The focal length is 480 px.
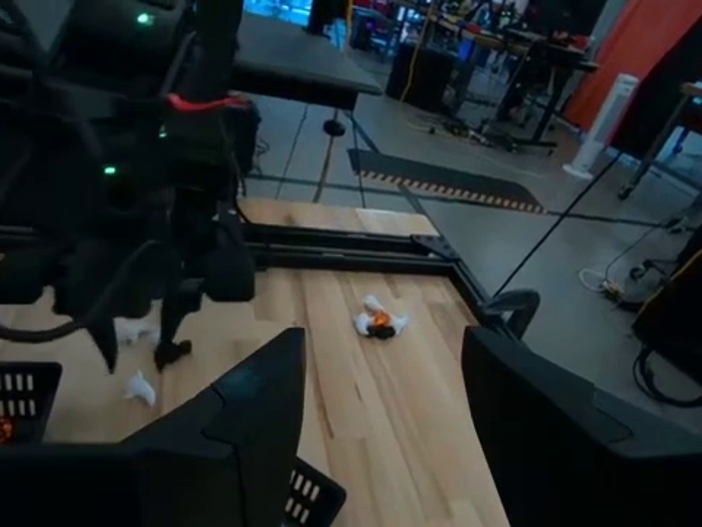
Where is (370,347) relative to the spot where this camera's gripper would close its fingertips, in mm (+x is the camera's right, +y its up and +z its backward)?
(14, -76, -429)

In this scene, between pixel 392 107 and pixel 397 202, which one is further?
pixel 392 107

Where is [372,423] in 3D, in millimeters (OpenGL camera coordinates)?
(20, -153, -455)

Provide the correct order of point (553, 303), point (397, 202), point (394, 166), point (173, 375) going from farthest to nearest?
point (394, 166)
point (397, 202)
point (553, 303)
point (173, 375)

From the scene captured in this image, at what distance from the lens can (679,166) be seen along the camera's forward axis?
12.397 feet

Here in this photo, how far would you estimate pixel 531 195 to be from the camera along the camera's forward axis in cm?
348.1

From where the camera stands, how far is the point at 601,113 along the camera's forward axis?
3839 mm

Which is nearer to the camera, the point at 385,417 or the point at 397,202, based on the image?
the point at 385,417

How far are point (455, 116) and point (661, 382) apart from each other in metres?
3.340

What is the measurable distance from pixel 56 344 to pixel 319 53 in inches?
35.07

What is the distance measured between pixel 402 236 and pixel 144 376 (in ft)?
1.413

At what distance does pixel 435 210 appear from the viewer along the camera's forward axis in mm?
2905

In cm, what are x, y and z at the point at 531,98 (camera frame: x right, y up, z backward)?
(173.7, 158.4, -460.9)

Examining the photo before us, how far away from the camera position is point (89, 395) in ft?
1.313

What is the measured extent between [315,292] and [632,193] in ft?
13.970

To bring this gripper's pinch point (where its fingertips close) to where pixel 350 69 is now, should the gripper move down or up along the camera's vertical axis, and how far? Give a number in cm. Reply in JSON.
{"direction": "up", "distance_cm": 44.2}

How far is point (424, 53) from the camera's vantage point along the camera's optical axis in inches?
174.04

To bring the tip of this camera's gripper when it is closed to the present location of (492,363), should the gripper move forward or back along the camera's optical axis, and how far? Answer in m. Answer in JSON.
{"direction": "back", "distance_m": 0.020}

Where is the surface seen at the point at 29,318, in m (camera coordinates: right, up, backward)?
(-0.310, -0.053, -0.449)

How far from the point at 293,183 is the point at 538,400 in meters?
2.683

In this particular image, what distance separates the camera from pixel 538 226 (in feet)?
10.204

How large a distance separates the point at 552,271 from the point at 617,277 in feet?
1.473

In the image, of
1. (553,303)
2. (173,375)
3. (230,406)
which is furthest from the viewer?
(553,303)

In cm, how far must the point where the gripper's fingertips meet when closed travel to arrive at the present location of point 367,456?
35.4

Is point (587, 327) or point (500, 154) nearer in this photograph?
point (587, 327)

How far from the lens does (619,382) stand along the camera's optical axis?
1.926 m

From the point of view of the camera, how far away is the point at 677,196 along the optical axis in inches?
164.63
